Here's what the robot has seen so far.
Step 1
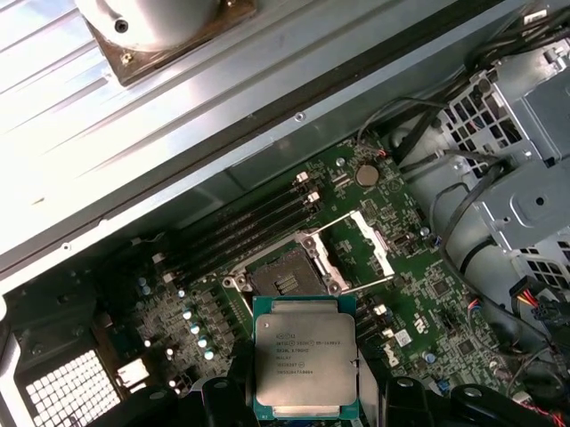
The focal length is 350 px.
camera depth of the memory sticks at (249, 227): 327 mm
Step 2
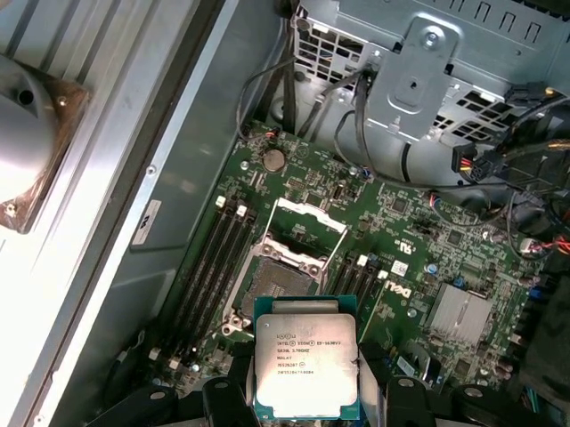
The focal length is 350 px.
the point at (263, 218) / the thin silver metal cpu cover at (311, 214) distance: 45 mm
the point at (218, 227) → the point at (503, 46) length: 264 mm
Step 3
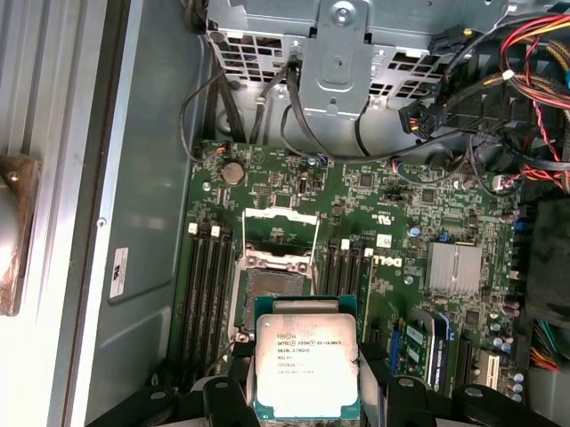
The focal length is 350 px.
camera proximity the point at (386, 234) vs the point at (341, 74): the point at (341, 74)
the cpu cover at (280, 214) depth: 326 mm
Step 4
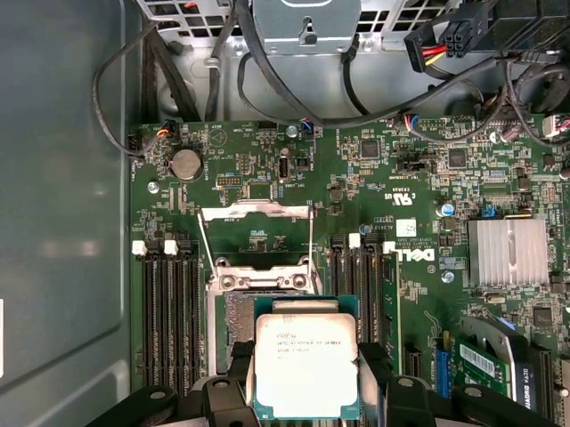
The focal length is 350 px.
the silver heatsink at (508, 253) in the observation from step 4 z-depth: 219 mm
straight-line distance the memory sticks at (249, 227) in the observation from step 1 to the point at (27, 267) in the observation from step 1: 179 mm
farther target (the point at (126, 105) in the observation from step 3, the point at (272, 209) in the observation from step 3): the point at (272, 209) in the observation from step 3
